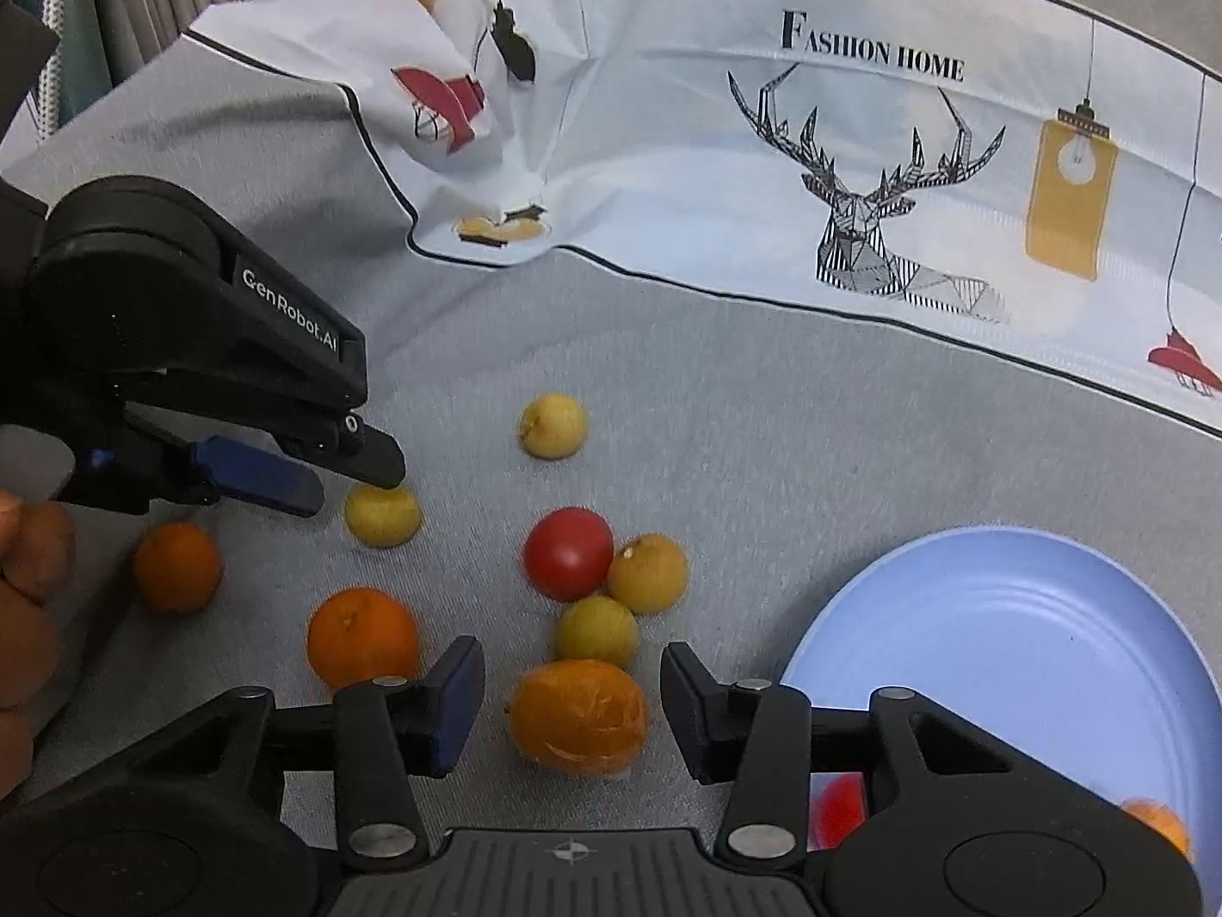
> If x-coordinates increased from the right edge toward the left edge, would the red fruit near <567, 553> have a lower x-coordinate than the orange near <361, 635>?
yes
> Suppose a bug flipped the camera feed horizontally. Would the orange near <361, 635> then show up to the left or right of the red fruit near <567, 553>?
right
